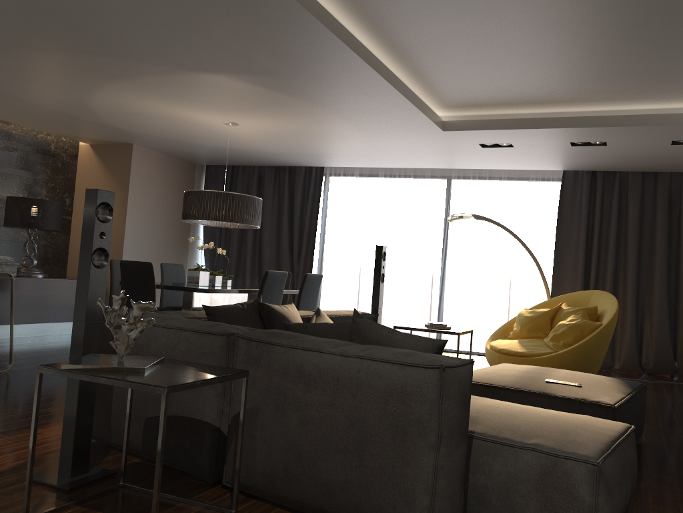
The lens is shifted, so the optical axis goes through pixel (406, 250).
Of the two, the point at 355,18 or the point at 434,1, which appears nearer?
the point at 434,1

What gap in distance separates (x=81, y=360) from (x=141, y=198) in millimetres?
6287

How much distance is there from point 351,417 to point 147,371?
770 mm

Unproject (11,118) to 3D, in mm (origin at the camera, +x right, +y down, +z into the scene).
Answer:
(-4557, -1525, 6782)

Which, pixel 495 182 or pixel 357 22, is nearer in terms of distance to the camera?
pixel 357 22

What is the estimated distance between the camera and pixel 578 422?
2512 millimetres

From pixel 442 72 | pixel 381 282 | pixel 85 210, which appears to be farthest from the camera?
pixel 381 282

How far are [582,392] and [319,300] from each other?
19.4ft

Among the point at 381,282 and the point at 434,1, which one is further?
the point at 381,282

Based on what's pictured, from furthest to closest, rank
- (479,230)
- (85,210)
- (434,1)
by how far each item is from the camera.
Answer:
(479,230)
(434,1)
(85,210)

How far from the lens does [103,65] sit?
4.68 meters

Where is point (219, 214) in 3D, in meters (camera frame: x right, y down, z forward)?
(-1.86, -0.36, 5.85)

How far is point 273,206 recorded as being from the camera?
8.91 m

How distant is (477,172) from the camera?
326 inches

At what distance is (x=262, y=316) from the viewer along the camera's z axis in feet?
12.2

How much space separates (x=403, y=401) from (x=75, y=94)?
201 inches

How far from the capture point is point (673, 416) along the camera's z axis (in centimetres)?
486

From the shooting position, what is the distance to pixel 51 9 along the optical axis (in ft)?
12.1

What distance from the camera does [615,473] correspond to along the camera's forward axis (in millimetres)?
2200

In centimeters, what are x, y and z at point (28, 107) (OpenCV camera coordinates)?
(-399, -151, 620)

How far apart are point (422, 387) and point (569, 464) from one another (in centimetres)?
59

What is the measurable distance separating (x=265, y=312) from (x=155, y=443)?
1.13 m

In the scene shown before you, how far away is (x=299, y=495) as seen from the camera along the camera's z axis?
2.30m
